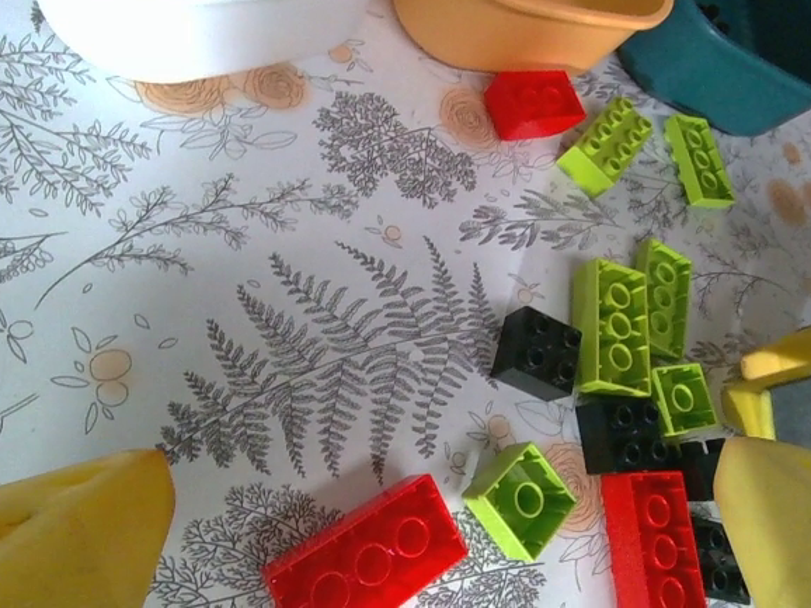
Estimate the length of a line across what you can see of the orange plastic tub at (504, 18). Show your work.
Real size ≈ 15.5 cm
Edge pixels: (394, 3), (672, 3)
Size in the image = 672 − 394 = 278 px
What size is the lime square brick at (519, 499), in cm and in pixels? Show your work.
Real size ≈ 3.5 cm
Edge pixels: (491, 464), (551, 538)
Size in the image = √((551 − 491)² + (538 − 464)²) = 95 px
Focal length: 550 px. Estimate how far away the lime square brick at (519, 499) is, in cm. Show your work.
Depth = focal length × real size ÷ size in the image = 550 × 3.5 ÷ 95 = 20.3 cm
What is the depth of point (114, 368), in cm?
19.1
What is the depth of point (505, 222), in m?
0.286
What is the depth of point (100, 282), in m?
0.199
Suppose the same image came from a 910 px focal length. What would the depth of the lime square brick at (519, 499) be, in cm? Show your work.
Depth = focal length × real size ÷ size in the image = 910 × 3.5 ÷ 95 = 33.5 cm
